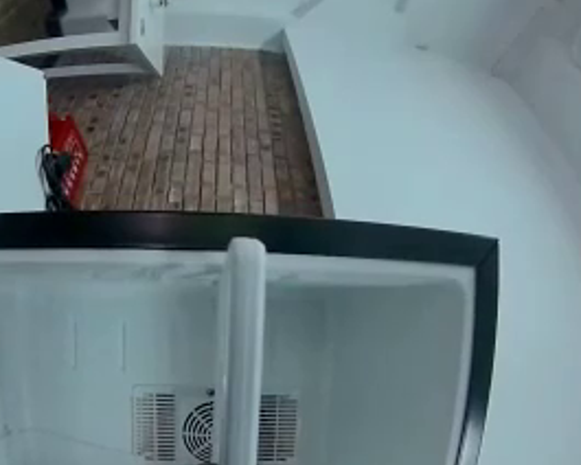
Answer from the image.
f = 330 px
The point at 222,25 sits 6.3 ft from the camera.
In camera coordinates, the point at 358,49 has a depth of 6.6 ft.
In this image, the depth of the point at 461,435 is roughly 0.6 ft.
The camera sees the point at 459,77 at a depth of 7.0 ft.
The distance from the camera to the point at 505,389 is 2.8 ft.
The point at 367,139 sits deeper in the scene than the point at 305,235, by 3.9 ft.
